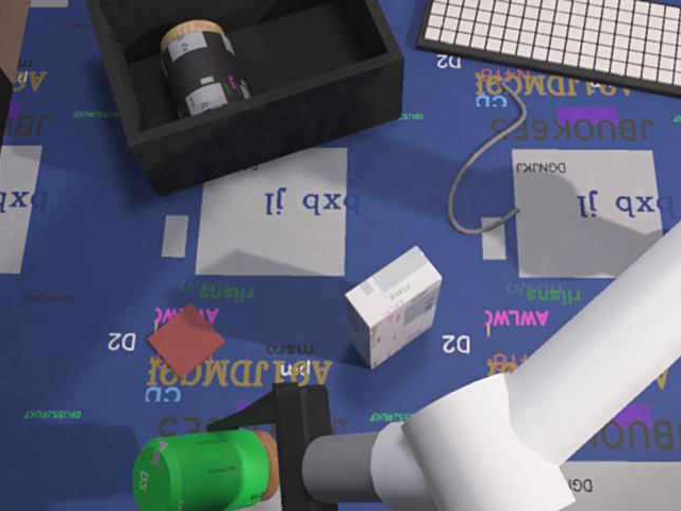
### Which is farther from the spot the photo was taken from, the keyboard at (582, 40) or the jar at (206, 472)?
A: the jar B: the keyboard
B

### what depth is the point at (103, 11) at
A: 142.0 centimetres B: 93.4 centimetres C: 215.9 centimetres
B

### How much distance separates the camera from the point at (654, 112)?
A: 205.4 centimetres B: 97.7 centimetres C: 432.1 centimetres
B

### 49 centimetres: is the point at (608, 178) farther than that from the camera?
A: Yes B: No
A

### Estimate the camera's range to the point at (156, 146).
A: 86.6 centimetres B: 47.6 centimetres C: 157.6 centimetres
A

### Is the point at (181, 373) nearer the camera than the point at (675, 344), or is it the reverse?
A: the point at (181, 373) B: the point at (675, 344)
B

